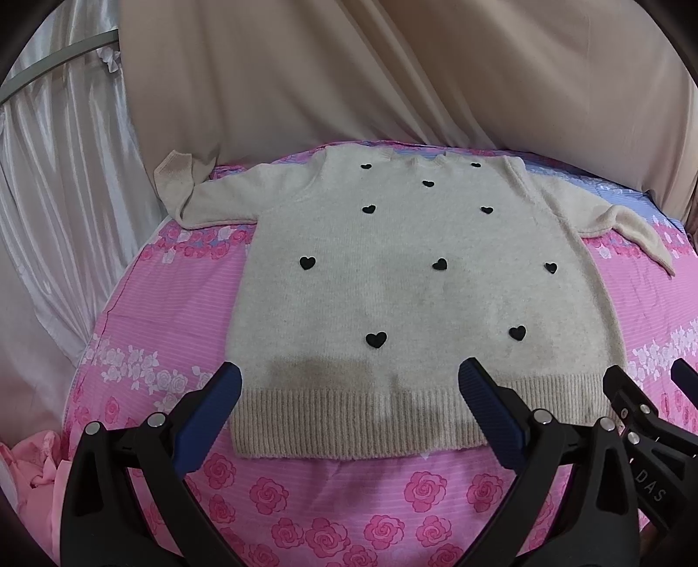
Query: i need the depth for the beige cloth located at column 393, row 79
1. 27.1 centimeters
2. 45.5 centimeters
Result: 2
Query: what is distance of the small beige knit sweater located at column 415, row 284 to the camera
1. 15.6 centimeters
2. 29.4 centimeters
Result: 2
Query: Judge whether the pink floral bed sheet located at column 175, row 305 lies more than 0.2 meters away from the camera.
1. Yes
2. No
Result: 1
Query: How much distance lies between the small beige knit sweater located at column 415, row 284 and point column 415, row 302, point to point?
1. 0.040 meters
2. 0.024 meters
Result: 2
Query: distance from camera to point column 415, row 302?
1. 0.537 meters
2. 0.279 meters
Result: 2
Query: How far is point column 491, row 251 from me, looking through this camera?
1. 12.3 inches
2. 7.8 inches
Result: 1
